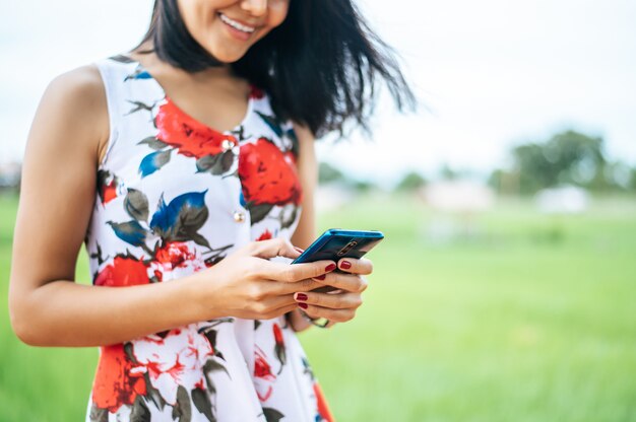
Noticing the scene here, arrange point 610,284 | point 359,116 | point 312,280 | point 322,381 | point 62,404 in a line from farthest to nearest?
point 610,284 → point 322,381 → point 62,404 → point 359,116 → point 312,280

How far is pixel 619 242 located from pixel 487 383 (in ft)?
18.7

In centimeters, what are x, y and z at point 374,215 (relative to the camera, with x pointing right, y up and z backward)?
(128, -10, -1347)

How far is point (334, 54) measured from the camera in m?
1.19

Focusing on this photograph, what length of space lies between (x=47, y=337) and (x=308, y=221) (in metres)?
0.48

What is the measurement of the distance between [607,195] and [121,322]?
8.92m

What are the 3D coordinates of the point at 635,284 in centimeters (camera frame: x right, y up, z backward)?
(275, -64, -512)

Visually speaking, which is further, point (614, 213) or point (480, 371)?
point (614, 213)

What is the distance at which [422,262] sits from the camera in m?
6.95

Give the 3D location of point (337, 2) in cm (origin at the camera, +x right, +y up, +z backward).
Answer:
(4, 40, -114)

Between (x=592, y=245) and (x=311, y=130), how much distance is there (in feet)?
25.6

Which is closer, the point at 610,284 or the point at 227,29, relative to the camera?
the point at 227,29

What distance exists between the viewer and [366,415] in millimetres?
2594

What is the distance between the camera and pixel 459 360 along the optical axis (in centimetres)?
328

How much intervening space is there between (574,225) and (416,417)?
300 inches

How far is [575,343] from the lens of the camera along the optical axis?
3.57m

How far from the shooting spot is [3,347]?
2.87 meters

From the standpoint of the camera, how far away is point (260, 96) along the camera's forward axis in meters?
1.08

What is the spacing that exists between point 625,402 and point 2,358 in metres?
2.94

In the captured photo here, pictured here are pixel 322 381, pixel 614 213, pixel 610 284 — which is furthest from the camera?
pixel 614 213

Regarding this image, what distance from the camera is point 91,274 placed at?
884 mm

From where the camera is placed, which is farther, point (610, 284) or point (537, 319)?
point (610, 284)

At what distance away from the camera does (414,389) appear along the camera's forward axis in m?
2.85
